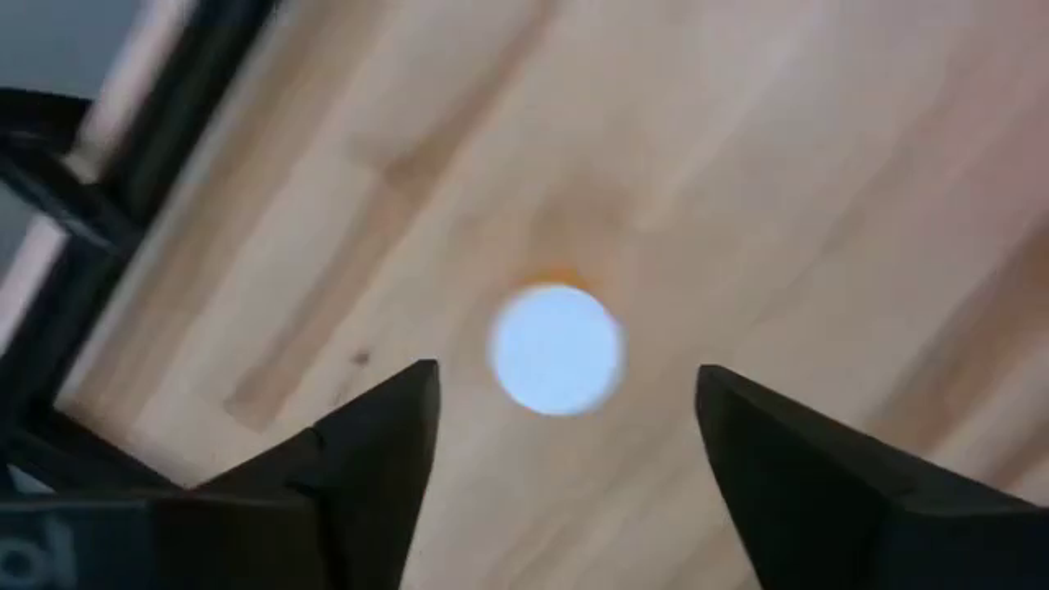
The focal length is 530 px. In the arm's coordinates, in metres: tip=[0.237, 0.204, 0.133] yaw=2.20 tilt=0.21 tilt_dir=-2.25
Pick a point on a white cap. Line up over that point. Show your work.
White cap: at (554, 341)
Spot straight below the gripper: (570, 326)
Error right in the image ~ -0.005 m
Error up in the image ~ -0.005 m
Image right, in the arm's axes = (cos(yaw), sin(yaw)) = (cos(2.20), sin(2.20)) = (-0.589, 0.808)
Image up, in the arm's axes = (-sin(yaw), cos(yaw)) = (-0.808, -0.589)
Move = error right * image right + error up * image up = -0.005 * (-0.589, 0.808) + (-0.005) * (-0.808, -0.589) = (0.007, -0.001) m
Target = tip + move = (0.237, 0.204) + (0.007, -0.001) = (0.244, 0.203) m
Length of the move = sqrt(0.007**2 + (-0.001)**2) = 0.007 m
Lined up before the move (within 0.02 m)? 0.007 < 0.02, so yes
